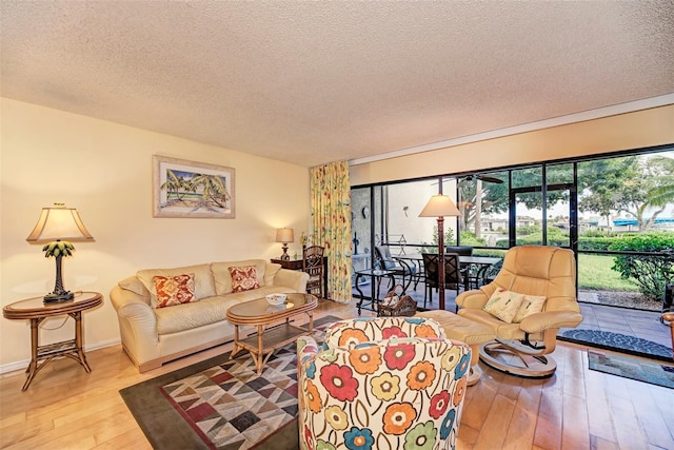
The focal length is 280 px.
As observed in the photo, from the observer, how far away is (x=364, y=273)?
4.37m

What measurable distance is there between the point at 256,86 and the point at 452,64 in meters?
1.65

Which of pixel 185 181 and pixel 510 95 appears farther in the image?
pixel 185 181

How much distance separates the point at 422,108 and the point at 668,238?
11.6 feet

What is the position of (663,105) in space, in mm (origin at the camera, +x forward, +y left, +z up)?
(2855, -3322, 1209)

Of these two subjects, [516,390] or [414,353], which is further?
[516,390]

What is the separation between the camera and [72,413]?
207 centimetres

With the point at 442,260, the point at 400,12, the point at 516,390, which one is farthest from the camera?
the point at 442,260

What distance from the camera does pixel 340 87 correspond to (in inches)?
99.9

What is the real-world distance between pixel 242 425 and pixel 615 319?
15.2 ft

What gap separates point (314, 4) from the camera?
5.24ft

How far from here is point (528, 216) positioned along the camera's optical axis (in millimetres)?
4121

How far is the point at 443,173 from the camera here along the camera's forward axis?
14.2 feet

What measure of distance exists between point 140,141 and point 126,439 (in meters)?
3.18

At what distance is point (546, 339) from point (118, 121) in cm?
496

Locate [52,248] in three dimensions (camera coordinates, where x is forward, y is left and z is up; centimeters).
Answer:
(262, 266, -22)

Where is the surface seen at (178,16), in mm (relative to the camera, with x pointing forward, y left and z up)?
(1665, 939, 1235)

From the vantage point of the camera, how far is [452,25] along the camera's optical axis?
5.85 feet

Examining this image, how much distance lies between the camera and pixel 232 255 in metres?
4.47

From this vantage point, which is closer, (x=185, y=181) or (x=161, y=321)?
(x=161, y=321)

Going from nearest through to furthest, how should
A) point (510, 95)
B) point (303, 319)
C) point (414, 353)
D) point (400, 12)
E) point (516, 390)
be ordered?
1. point (414, 353)
2. point (400, 12)
3. point (516, 390)
4. point (510, 95)
5. point (303, 319)

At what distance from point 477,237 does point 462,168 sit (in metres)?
1.47

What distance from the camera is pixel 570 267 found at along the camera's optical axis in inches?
107
